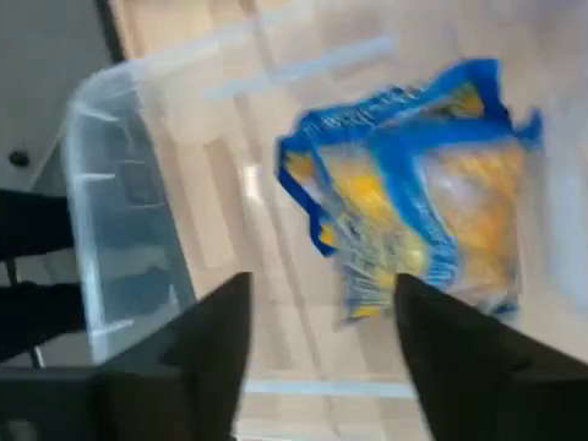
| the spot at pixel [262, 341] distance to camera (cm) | 34 |
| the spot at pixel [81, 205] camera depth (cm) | 23 |
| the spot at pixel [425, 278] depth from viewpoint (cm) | 24 |
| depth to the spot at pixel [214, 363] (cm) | 7 |
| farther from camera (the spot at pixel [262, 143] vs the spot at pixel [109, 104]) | spot at pixel [262, 143] |
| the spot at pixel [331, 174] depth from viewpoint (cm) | 22 |
